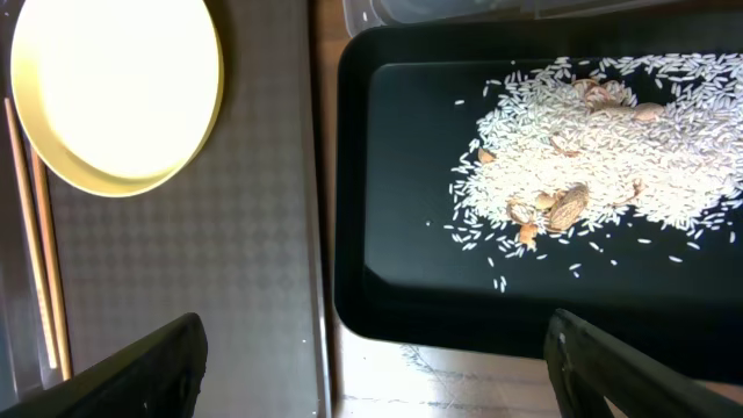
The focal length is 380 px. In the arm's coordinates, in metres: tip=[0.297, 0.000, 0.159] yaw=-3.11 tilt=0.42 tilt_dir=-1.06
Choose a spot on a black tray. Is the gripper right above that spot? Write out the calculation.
Black tray: pixel (416, 295)
Where the gripper would land: (419, 245)
Gap right in the image ~ -0.002 m
Gap up in the image ~ -0.036 m
Image right, in the arm's axes = (cos(yaw), sin(yaw)) = (cos(-3.11), sin(-3.11)) = (-1.000, -0.032)
Image up, in the arm's axes = (-sin(yaw), cos(yaw)) = (0.032, -1.000)
Move = gap right * image right + gap up * image up = -0.002 * (-1.000, -0.032) + (-0.036) * (0.032, -1.000) = (0.001, 0.036) m
New position = tip + move = (0.297, 0.000) + (0.001, 0.036) = (0.298, 0.036) m
Length of the move = sqrt(0.001**2 + 0.036**2) = 0.036 m
Lined up (within 0.02 m)? 0.036 >= 0.02, so no
